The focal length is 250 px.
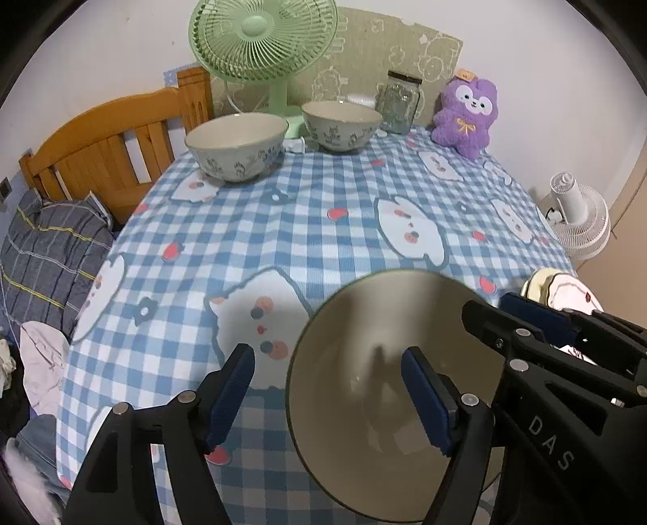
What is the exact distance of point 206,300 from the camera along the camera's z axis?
189 millimetres

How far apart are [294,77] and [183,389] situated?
0.593 meters

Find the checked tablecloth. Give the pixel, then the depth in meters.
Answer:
(324, 226), 0.250 meters

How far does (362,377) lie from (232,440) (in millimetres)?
99

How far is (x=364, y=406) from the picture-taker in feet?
0.370

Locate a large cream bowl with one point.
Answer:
(384,323)

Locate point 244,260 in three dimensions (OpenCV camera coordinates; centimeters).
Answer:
(-7.4, -2.0, 21.6)

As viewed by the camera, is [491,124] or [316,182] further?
[491,124]

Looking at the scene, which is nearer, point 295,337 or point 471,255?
point 295,337

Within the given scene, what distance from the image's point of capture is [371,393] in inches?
4.67

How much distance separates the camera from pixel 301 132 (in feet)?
1.247

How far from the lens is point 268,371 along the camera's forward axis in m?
0.163

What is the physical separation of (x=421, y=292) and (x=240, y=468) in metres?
0.157

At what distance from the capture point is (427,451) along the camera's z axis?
0.321 feet

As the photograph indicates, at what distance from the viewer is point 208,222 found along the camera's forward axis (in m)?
0.240

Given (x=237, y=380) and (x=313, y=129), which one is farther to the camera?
(x=313, y=129)

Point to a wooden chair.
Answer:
[109, 150]

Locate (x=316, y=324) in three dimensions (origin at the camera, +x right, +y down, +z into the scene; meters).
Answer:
(-0.004, 0.018, 0.105)

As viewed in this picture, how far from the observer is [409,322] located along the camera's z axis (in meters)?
0.130

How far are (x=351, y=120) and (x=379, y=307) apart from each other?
14.49 inches
